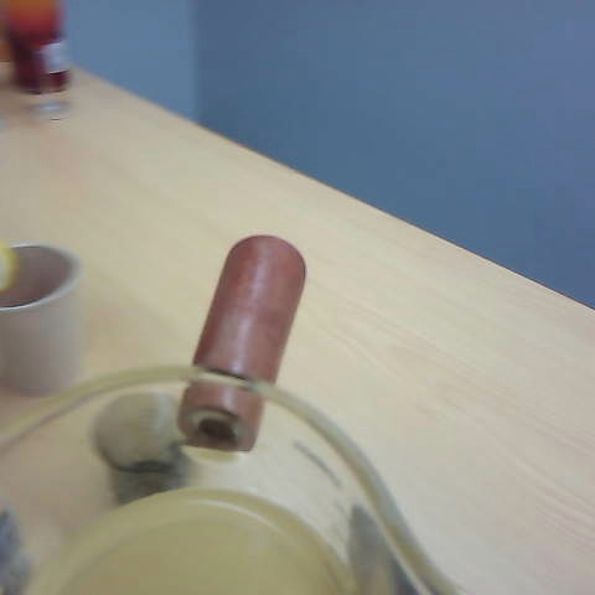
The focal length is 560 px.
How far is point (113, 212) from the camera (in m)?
0.63
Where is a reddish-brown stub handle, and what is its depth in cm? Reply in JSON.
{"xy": [206, 414], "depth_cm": 6.7}
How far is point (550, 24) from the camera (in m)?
1.40
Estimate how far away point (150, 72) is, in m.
2.49
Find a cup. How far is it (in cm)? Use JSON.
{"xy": [30, 319], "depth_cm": 36.4}
